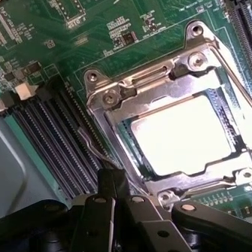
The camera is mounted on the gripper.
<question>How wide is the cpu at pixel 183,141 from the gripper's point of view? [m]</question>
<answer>0.043 m wide.</answer>
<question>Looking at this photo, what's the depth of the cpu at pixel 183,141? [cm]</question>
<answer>Looks like 15.4 cm.</answer>
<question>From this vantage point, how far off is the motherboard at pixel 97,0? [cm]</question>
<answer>Depth: 14.2 cm.</answer>
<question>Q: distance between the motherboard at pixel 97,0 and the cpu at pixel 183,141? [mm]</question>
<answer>approx 84 mm</answer>
